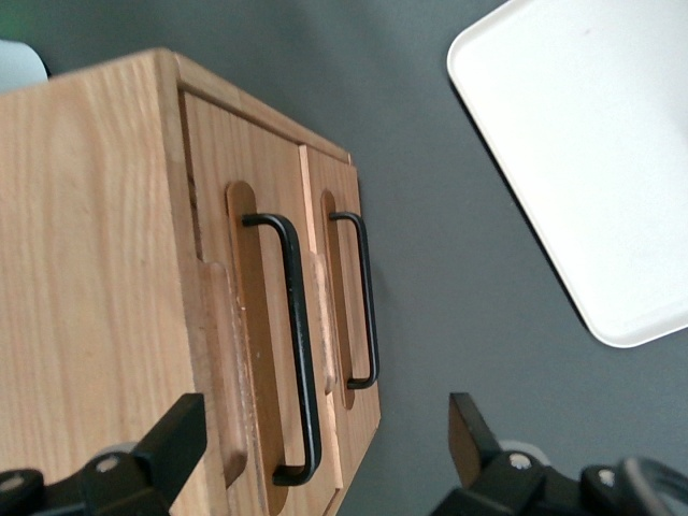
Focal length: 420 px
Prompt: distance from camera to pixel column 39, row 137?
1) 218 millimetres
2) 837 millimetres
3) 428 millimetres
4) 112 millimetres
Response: 1) 218 millimetres

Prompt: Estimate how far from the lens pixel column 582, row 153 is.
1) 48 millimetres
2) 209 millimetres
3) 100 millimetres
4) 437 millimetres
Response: 4) 437 millimetres

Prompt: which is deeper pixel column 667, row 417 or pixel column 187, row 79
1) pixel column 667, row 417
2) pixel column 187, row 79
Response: 1) pixel column 667, row 417

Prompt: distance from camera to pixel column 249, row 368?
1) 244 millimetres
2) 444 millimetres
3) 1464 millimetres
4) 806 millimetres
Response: 1) 244 millimetres

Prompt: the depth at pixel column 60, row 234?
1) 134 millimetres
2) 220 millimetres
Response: 2) 220 millimetres

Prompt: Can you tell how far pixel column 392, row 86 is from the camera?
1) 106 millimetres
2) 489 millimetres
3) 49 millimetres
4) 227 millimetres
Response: 2) 489 millimetres

